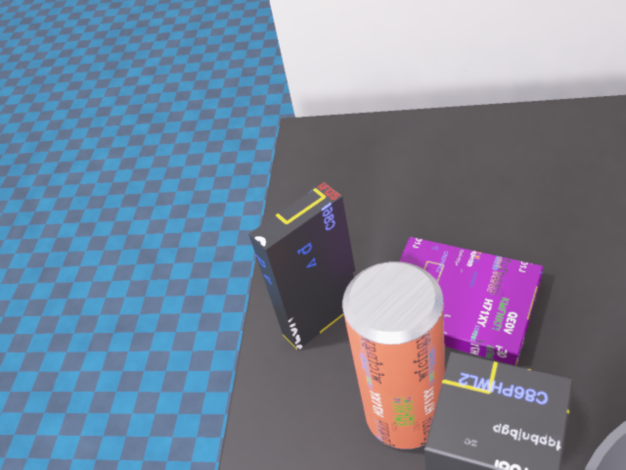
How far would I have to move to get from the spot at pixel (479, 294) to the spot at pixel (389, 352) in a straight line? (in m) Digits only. 0.163
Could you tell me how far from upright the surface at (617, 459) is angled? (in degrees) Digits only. 14
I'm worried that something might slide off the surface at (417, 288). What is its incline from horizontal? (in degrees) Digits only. 0
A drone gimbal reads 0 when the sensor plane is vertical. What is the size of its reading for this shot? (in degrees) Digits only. 48
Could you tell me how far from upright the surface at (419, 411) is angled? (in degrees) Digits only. 0
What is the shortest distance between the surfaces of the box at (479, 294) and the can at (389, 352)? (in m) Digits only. 0.032
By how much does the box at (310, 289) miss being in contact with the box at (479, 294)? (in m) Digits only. 0.020
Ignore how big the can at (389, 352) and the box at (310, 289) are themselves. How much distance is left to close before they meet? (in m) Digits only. 0.063
